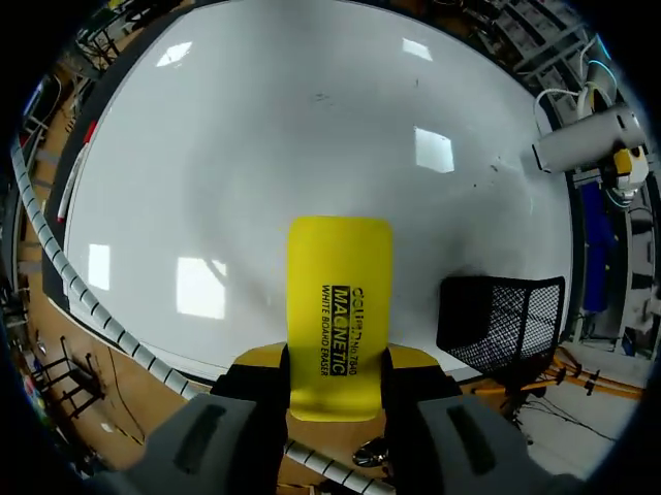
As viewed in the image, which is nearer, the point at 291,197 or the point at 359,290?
the point at 359,290

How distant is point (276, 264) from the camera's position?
16.3 centimetres

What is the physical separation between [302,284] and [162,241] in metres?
0.151

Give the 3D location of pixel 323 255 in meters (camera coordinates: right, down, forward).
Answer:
(-0.005, 0.001, 0.090)

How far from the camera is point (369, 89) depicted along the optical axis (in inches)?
7.20

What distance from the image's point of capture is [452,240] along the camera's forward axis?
0.190 meters

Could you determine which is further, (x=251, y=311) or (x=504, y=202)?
(x=504, y=202)

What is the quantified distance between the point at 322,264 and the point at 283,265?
0.271 feet

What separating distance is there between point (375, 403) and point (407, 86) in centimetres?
29.7

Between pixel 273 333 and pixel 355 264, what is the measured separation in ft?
0.360

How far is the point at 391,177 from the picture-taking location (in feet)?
0.596

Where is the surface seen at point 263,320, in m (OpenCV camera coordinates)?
(-0.057, 0.054, 0.160)

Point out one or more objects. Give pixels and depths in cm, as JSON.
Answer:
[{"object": "eraser", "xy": [339, 309], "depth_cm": 8.9}, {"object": "whiteboard", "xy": [258, 155], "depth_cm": 16.3}]

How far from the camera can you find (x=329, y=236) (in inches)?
3.55

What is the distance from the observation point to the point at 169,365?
14.2 centimetres

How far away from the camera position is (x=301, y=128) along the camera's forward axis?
17.0cm

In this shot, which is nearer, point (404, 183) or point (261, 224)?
point (261, 224)

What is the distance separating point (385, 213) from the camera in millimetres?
179
